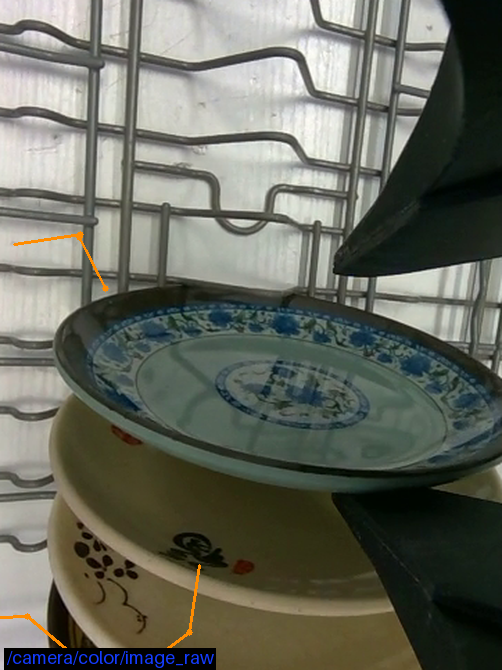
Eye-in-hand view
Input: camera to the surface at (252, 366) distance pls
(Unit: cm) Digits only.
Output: 19.7
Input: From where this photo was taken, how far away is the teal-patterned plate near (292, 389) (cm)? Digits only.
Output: 18.5
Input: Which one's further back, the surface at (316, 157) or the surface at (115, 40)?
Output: surface at (316, 157)
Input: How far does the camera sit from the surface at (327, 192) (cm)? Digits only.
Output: 25.0
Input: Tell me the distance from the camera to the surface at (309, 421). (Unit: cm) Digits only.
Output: 16.3
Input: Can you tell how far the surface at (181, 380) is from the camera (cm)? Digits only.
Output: 17.6
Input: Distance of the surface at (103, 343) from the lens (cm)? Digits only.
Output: 18.1
